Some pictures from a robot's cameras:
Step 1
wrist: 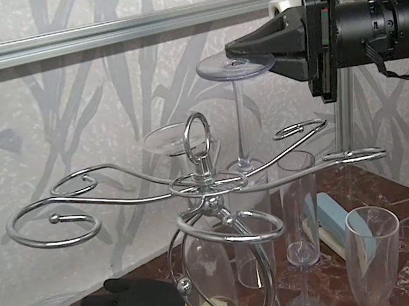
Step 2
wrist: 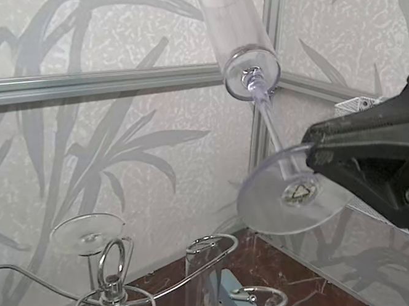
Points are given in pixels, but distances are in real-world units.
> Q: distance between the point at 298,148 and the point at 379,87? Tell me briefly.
It's about 663 mm.
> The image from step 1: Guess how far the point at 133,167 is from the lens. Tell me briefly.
I'd estimate 764 mm.
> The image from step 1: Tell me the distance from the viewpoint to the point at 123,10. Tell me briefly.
Approximately 682 mm.
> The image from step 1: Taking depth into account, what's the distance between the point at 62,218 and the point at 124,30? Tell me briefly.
Approximately 299 mm.
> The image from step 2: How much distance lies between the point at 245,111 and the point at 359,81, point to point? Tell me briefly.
It's about 290 mm.
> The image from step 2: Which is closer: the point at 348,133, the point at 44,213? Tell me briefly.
The point at 348,133 sits closer.
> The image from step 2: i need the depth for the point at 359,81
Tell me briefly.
812 mm.
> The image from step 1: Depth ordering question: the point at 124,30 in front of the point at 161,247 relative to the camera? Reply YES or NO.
YES
